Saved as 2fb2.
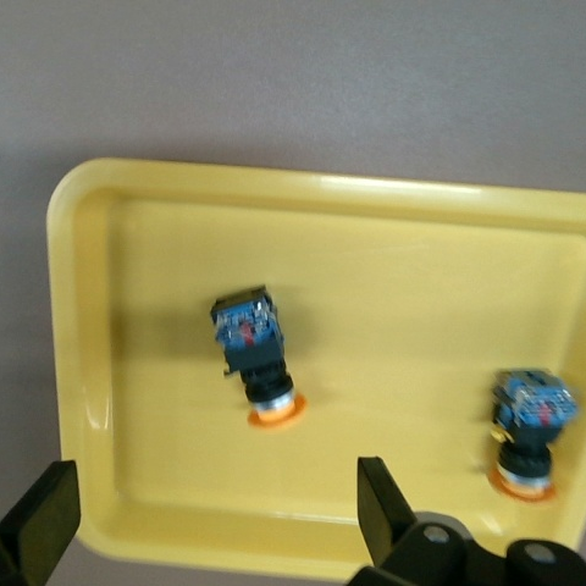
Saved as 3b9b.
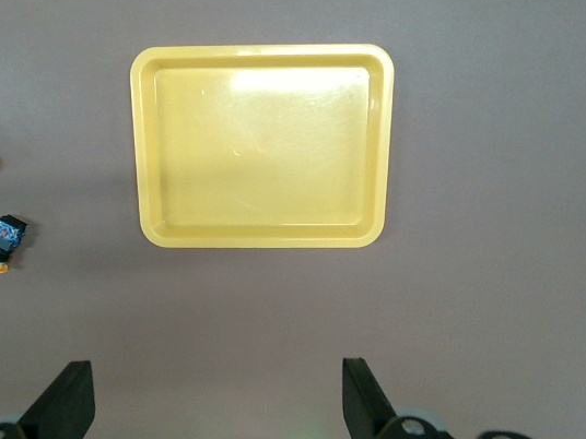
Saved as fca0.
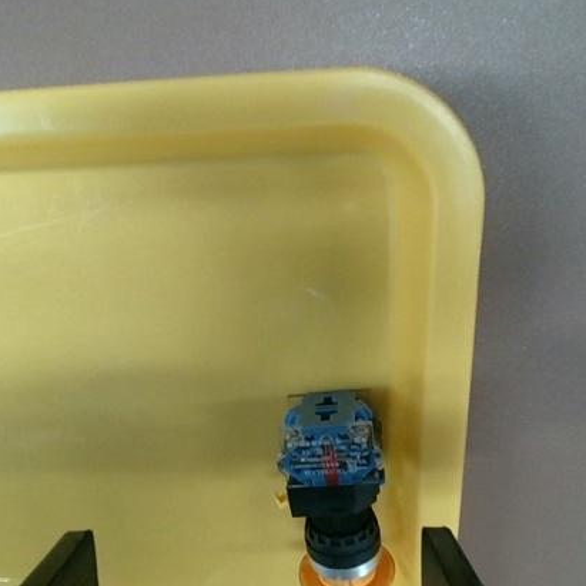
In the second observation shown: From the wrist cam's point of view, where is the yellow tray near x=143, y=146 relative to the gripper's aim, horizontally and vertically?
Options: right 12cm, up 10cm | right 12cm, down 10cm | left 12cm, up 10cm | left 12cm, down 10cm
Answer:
left 12cm, up 10cm
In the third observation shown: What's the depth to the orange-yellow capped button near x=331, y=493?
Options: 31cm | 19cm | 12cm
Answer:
19cm
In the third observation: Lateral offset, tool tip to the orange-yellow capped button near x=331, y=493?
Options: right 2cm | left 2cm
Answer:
right 2cm
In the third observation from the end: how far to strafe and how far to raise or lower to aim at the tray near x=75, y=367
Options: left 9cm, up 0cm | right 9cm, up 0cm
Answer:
left 9cm, up 0cm
